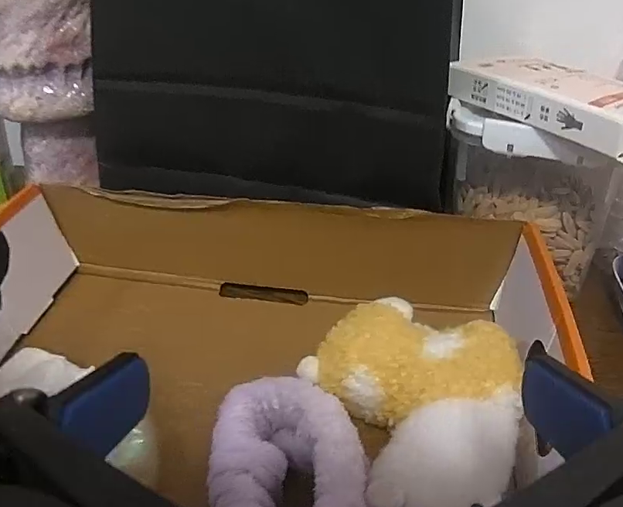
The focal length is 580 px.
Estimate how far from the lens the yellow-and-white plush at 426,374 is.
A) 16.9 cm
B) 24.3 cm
B) 24.3 cm
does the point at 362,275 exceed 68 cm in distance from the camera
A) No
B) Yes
A) No
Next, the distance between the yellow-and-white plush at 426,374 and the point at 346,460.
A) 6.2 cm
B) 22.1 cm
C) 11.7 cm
A) 6.2 cm
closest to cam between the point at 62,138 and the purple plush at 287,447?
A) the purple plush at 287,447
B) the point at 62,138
A) the purple plush at 287,447
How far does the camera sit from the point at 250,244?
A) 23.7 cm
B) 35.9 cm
B) 35.9 cm
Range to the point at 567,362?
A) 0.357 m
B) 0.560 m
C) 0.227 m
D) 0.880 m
C) 0.227 m
